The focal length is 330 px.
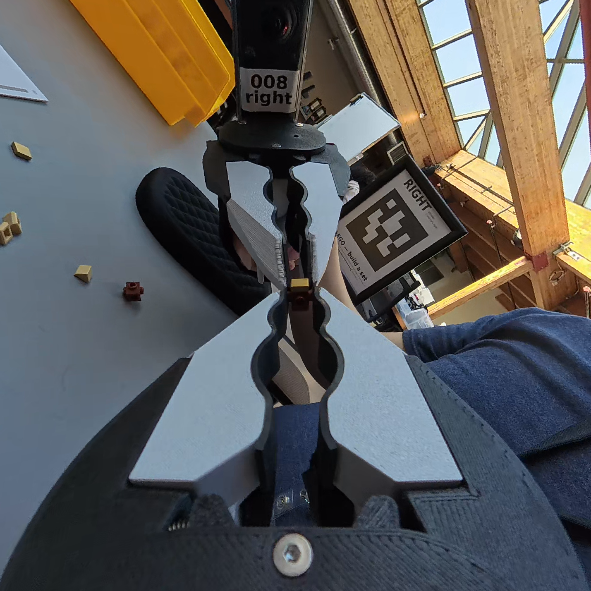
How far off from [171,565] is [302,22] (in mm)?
252

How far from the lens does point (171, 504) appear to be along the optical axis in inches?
2.28

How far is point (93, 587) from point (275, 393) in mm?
440

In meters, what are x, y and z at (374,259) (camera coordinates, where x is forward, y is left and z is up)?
(0.855, -0.203, 0.084)

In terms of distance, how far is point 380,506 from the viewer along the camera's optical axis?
0.055 m

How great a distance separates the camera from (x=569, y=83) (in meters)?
5.122

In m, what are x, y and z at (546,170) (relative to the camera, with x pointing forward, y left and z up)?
(4.530, -3.365, 1.630)

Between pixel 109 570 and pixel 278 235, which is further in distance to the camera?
pixel 278 235

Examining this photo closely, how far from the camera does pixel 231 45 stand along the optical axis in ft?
4.859

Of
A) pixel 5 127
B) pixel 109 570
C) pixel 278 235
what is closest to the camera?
pixel 109 570

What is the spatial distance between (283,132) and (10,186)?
0.536 ft

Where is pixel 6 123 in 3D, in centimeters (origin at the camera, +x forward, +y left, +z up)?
(21.6, 17.4, 10.1)

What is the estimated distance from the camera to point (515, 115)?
13.709 feet

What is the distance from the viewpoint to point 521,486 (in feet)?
0.192

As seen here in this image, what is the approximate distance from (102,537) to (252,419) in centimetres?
3.3

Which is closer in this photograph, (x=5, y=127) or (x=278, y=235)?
(x=278, y=235)

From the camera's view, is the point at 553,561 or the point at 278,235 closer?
the point at 553,561

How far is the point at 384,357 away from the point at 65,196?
0.231m

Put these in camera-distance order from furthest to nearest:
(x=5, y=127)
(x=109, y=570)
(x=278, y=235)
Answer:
(x=5, y=127), (x=278, y=235), (x=109, y=570)

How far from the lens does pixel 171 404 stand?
0.079 meters

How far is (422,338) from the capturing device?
0.397 meters

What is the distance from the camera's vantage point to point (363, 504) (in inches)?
2.66

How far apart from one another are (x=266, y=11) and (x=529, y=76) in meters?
5.182
